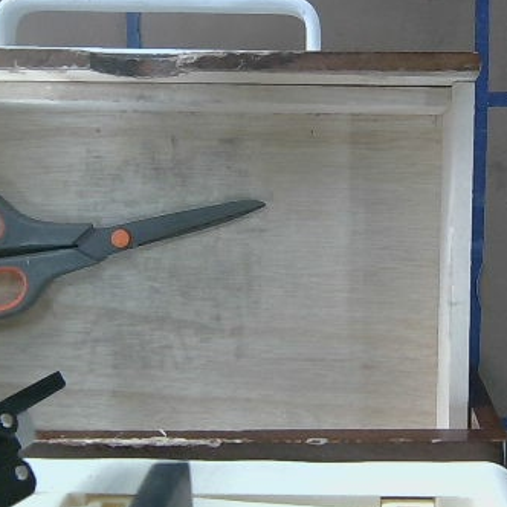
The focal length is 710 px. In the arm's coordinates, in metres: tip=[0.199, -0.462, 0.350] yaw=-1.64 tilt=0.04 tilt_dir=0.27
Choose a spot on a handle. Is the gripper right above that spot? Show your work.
Handle: pixel (19, 5)
Spot straight below the gripper: (381, 293)
Error right in the picture: about -0.174 m
Error up in the picture: about 0.152 m
Picture right, in the arm's axes = (cos(yaw), sin(yaw)) = (cos(-1.64), sin(-1.64)) = (-0.069, -0.998)
Picture up, in the arm's axes = (-sin(yaw), cos(yaw)) = (0.998, -0.069)
Move = error right * picture right + error up * picture up = -0.174 * (-0.069, -0.998) + 0.152 * (0.998, -0.069) = (0.164, 0.163) m
New position = tip + move = (0.199, -0.462) + (0.164, 0.163) = (0.363, -0.299) m
Length of the move = sqrt(0.164^2 + 0.163^2) = 0.231 m
Lined up (within 0.02 m)? 0.231 >= 0.02, so no
